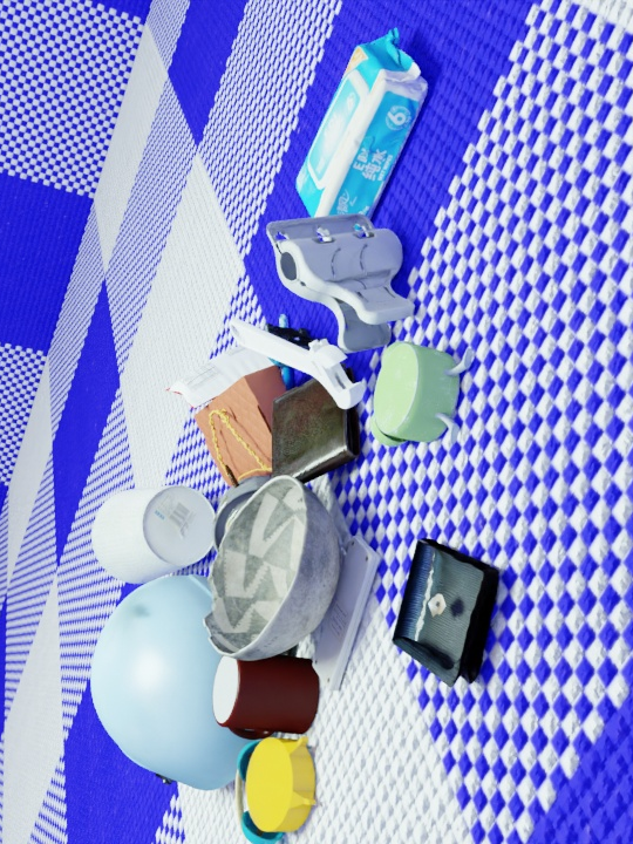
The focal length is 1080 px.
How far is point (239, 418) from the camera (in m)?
1.212
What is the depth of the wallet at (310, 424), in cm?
108.2
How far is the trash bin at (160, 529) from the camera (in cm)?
144.5
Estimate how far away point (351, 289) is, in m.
0.981
